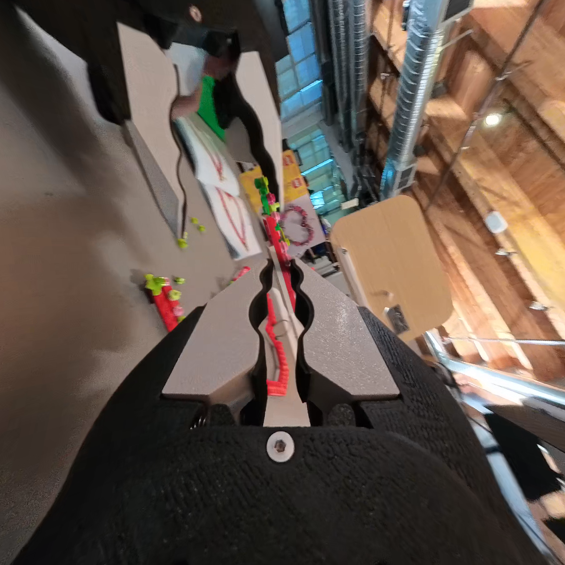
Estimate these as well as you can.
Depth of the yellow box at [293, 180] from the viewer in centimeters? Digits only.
57
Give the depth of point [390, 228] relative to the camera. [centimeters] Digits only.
58
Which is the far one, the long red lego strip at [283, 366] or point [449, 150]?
point [449, 150]
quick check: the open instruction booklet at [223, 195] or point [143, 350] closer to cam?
point [143, 350]
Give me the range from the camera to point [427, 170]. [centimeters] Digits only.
459
